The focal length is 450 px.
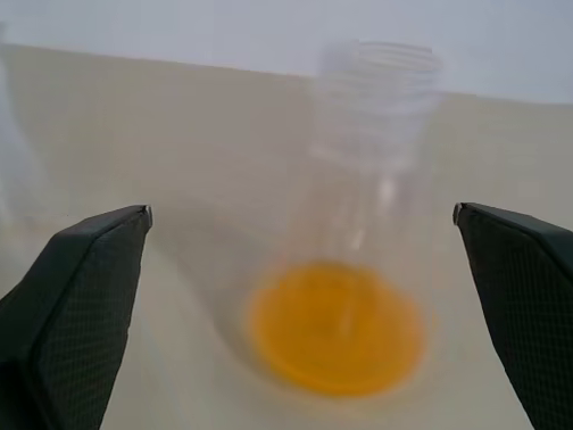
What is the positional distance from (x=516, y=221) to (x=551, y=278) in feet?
0.049

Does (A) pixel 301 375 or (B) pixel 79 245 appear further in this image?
(A) pixel 301 375

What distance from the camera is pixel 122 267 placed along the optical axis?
3.28 inches

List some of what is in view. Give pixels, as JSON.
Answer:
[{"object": "orange flask", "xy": [367, 222]}]

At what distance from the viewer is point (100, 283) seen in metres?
0.072

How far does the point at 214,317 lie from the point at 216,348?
1.9 cm

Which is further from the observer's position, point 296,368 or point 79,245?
point 296,368

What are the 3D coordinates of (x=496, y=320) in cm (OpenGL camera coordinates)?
(4.0, -2.0, -8.5)

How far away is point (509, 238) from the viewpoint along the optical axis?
0.078m

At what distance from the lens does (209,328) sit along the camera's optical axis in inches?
9.42

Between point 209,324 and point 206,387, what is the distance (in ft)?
0.120

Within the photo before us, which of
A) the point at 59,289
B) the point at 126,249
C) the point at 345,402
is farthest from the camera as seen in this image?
the point at 345,402

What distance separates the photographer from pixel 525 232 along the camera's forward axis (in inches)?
2.94

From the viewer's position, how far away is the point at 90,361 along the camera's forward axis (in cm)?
6.9

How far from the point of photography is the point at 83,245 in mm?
71

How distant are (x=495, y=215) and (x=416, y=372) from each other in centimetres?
15.3

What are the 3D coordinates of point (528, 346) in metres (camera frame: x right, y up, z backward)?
(0.040, -0.022, -0.075)

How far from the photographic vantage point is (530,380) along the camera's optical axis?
0.074 meters
